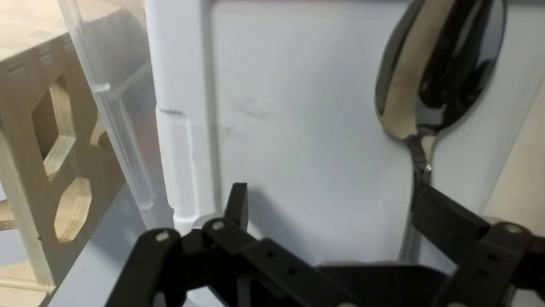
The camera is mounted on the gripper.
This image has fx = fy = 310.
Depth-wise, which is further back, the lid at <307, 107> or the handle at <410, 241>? The handle.
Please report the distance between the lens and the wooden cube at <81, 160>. 19.0 centimetres.
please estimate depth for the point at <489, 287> 7.7 centimetres.
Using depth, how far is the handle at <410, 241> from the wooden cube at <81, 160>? 20.0 centimetres.
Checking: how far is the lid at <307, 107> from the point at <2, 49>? 12.6 centimetres.
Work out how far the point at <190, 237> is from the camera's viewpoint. 11.6 centimetres.
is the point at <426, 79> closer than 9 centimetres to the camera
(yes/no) No.
